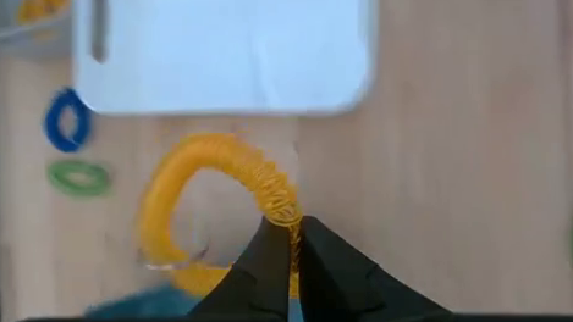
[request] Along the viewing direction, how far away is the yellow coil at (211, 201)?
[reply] 31.9 cm
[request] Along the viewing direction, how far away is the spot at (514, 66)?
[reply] 29.0 cm
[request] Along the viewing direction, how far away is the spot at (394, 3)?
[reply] 30.4 cm
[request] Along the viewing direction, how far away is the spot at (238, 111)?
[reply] 31.0 cm
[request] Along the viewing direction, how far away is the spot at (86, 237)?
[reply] 33.1 cm
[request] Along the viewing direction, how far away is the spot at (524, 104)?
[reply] 28.7 cm
